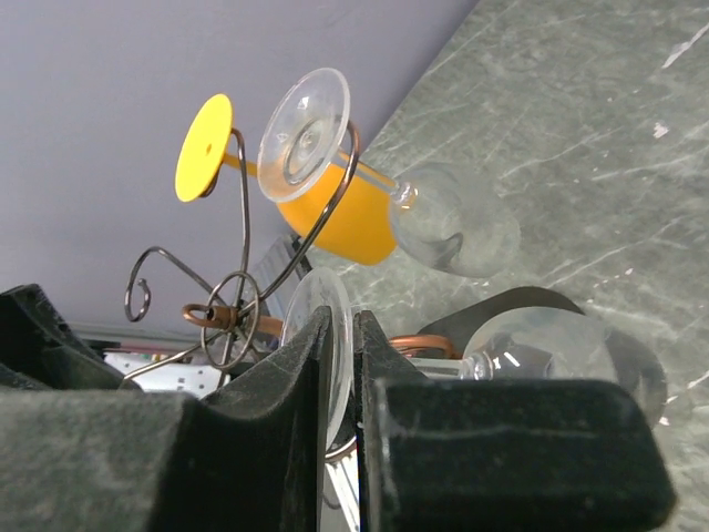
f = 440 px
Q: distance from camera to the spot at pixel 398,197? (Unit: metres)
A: Depth: 0.273 metres.
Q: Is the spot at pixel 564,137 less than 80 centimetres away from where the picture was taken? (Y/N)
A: Y
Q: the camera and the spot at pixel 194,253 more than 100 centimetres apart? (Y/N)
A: N
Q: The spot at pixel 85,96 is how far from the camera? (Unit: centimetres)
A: Roughly 51.2 centimetres.
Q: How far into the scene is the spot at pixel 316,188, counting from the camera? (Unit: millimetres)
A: About 322 millimetres from the camera.
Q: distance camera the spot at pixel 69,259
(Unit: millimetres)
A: Its depth is about 654 millimetres.
